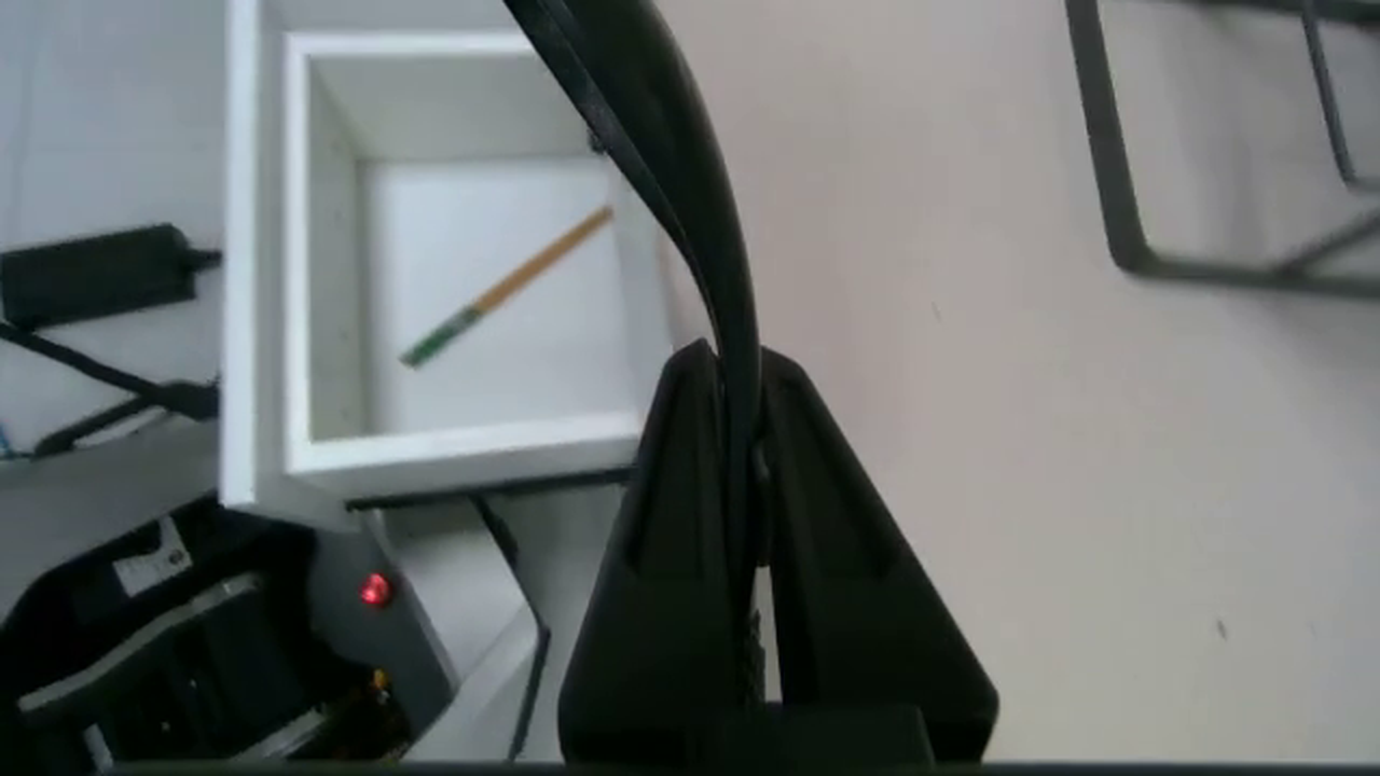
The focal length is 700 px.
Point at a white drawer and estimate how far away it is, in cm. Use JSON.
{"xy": [419, 171], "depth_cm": 63.6}
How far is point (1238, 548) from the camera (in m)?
0.209
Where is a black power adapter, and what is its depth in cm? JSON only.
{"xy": [117, 272], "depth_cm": 90.8}
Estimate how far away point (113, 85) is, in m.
1.006
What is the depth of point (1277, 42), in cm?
26.4
